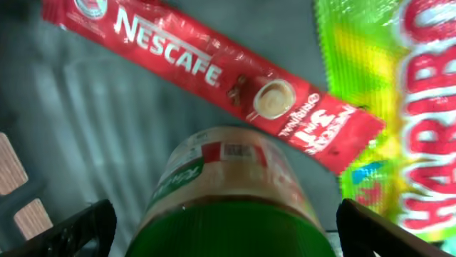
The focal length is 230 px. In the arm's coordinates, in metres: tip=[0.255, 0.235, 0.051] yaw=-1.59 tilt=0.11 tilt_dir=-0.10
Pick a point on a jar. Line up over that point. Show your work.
Jar: pixel (226, 171)
Where the gripper would land: (226, 169)
Offset right in the image ≈ 0.001 m
Offset up in the image ≈ 0.025 m
Image right, in the arm's axes = (cos(yaw), sin(yaw)) = (cos(-1.59), sin(-1.59)) = (-0.019, -1.000)
Image up, in the arm's axes = (-sin(yaw), cos(yaw)) = (1.000, -0.019)
Move = offset right × image right + offset up × image up = 0.001 × (-0.019, -1.000) + 0.025 × (1.000, -0.019) = (0.025, -0.001) m
New position = tip + move = (0.255, 0.235) + (0.025, -0.001) = (0.280, 0.234) m
Length of the move = √(0.025² + (-0.001)²) = 0.025 m
Lined up before moving (within 0.02 m)? 0.025 ≥ 0.02, so no
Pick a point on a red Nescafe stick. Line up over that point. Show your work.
Red Nescafe stick: pixel (206, 71)
Where the gripper would land: (226, 169)
Offset right in the image ≈ -0.009 m
Offset up in the image ≈ 0.053 m
Image right, in the arm's axes = (cos(yaw), sin(yaw)) = (cos(-1.59), sin(-1.59)) = (-0.019, -1.000)
Image up, in the arm's axes = (-sin(yaw), cos(yaw)) = (1.000, -0.019)
Move = offset right × image right + offset up × image up = -0.009 × (-0.019, -1.000) + 0.053 × (1.000, -0.019) = (0.053, 0.008) m
New position = tip + move = (0.255, 0.235) + (0.053, 0.008) = (0.308, 0.243) m
Length of the move = √(0.053² + 0.008²) = 0.054 m
Lined up before moving (within 0.02 m)? 0.054 ≥ 0.02, so no
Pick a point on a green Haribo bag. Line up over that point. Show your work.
Green Haribo bag: pixel (410, 108)
Where the gripper would land: (226, 169)
Offset right in the image ≈ 0.077 m
Offset up in the image ≈ 0.040 m
Image right, in the arm's axes = (cos(yaw), sin(yaw)) = (cos(-1.59), sin(-1.59)) = (-0.019, -1.000)
Image up, in the arm's axes = (-sin(yaw), cos(yaw)) = (1.000, -0.019)
Move = offset right × image right + offset up × image up = 0.077 × (-0.019, -1.000) + 0.040 × (1.000, -0.019) = (0.039, -0.078) m
New position = tip + move = (0.255, 0.235) + (0.039, -0.078) = (0.294, 0.157) m
Length of the move = √(0.039² + (-0.078)²) = 0.087 m
Lined up before moving (within 0.02 m)? 0.087 ≥ 0.02, so no
